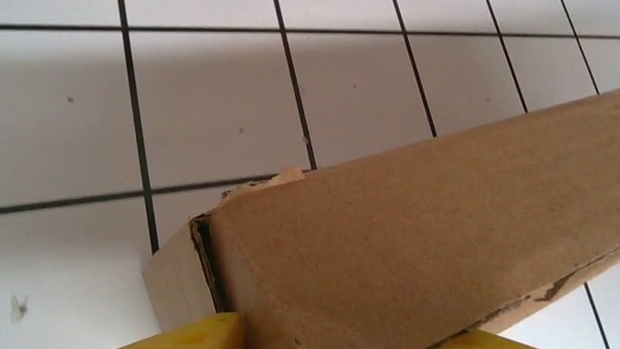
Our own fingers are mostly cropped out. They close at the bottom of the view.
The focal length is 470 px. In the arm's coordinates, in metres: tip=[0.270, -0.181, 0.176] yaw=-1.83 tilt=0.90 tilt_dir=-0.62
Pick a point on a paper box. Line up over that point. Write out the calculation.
Paper box: at (441, 225)
Spot straight below the gripper: (327, 337)
Gap right in the image ≈ 0.019 m
Gap up in the image ≈ 0.022 m
Image right, in the arm's axes = (cos(yaw), sin(yaw)) = (cos(-1.83), sin(-1.83)) = (-0.256, -0.967)
Image up, in the arm's axes = (-sin(yaw), cos(yaw)) = (0.967, -0.256)
Move = gap right · image right + gap up · image up = 0.019 · (-0.256, -0.967) + 0.022 · (0.967, -0.256) = (0.016, -0.024) m
Goal = tip + move = (0.270, -0.181) + (0.016, -0.024) = (0.286, -0.205) m
Distance to move = √(0.016² + (-0.024)²) = 0.029 m
Lined up already (within 0.02 m)? 0.029 ≥ 0.02, so no
